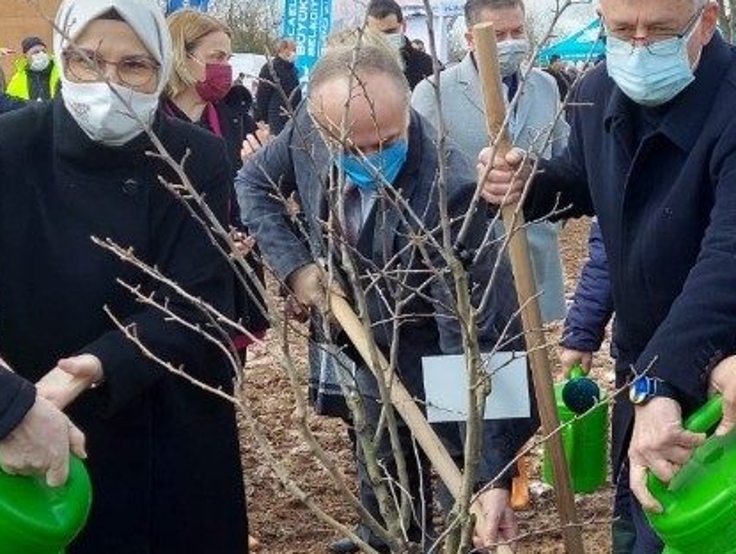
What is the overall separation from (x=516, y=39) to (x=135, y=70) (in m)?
3.63

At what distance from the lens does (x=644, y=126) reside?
8.84 ft

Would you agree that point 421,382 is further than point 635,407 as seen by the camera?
Yes

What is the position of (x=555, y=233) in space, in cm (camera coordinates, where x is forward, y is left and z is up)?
(520, -85, 20)

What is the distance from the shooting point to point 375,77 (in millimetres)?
3108

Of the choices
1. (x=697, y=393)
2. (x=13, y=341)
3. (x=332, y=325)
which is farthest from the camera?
(x=332, y=325)

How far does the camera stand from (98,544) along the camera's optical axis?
2885 millimetres

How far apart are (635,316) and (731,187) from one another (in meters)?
0.46

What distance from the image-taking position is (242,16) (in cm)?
3315

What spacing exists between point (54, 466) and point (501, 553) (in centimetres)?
98

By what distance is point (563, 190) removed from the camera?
10.4ft

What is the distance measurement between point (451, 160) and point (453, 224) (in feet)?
0.57

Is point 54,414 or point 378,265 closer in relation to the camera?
point 54,414

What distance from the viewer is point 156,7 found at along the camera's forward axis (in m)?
2.78

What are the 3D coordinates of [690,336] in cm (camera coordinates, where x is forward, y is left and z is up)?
(241, -69, -13)

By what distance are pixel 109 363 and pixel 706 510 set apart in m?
1.38

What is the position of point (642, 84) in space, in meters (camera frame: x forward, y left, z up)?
(2.61, -0.63, 0.44)

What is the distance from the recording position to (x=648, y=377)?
246 cm

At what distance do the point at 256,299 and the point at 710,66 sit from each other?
1188 millimetres

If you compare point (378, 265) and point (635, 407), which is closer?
point (635, 407)

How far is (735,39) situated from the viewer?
1142cm

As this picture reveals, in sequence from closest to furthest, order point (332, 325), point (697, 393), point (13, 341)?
point (697, 393) → point (13, 341) → point (332, 325)

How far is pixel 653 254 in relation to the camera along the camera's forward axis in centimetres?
268
